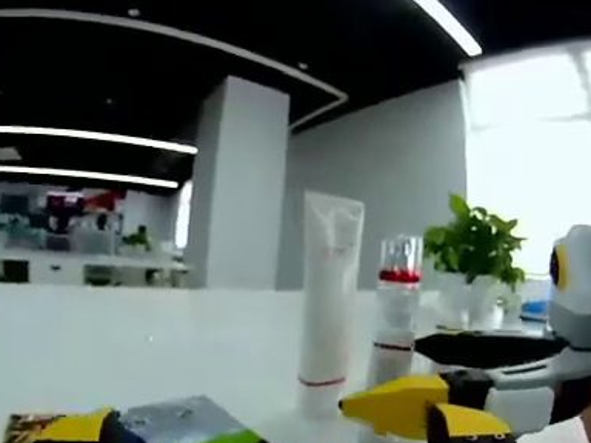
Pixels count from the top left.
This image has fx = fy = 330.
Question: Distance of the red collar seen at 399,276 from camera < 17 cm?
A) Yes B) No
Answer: B

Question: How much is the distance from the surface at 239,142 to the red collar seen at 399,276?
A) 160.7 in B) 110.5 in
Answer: B

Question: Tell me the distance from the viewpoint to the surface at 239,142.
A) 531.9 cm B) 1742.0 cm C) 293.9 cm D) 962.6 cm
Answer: C

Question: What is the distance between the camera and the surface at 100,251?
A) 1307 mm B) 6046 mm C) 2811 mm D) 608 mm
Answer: C

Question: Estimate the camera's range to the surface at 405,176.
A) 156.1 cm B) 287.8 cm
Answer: B

